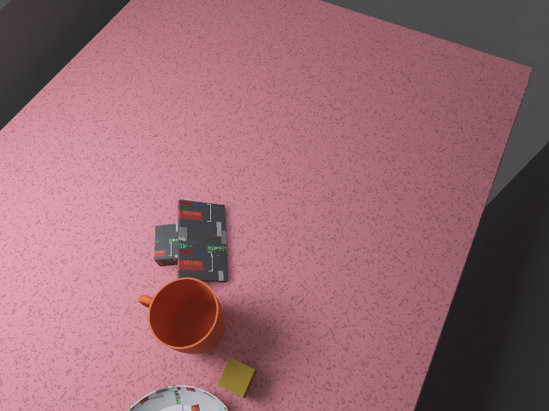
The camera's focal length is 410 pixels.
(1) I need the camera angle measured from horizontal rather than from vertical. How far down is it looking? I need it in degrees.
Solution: 64 degrees
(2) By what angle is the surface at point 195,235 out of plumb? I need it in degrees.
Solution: 63 degrees
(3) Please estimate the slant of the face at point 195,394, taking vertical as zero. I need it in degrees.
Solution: 45 degrees
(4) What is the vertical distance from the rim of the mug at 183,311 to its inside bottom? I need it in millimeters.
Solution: 100 mm
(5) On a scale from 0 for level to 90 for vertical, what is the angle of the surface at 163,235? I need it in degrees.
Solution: 0 degrees
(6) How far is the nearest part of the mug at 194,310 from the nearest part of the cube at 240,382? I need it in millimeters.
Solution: 27 mm
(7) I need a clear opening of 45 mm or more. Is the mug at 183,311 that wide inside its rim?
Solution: Yep
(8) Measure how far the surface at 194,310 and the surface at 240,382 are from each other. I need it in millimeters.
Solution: 127 mm
